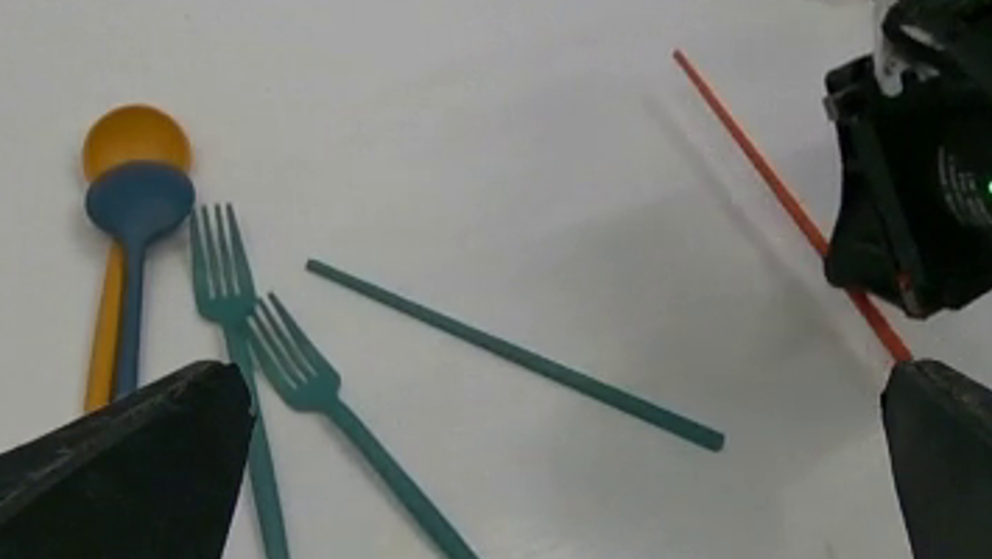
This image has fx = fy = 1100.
Prompt: Reading across the image the way English is read, which one comes later, the dark blue spoon located at column 141, row 199 or the red chopstick located at column 781, row 191?
Response: The red chopstick

Prompt: In a mirrored copy of this image, which would be further right, the teal chopstick located at column 470, row 334 or the orange spoon located at column 129, row 135?
Response: The orange spoon

Prompt: Would shifting the dark blue spoon located at column 141, row 199 a little to the right in the picture bring it closer to the red chopstick located at column 781, row 191 there?
Response: Yes

Prompt: Is the statement 'the teal chopstick located at column 470, row 334 is to the right of the gripper, as the camera sees it' false or true?
Response: False

Prompt: If the orange spoon located at column 129, row 135 started tipping sideways toward the teal fork located at column 297, row 367, which side of the orange spoon located at column 129, row 135, right or left as the camera sees it, would need a brace?
Response: Right

Prompt: If the image were displayed upside down on a monitor, which of the teal chopstick located at column 470, row 334 or the red chopstick located at column 781, row 191 would a viewer see further down the screen?
Response: The red chopstick

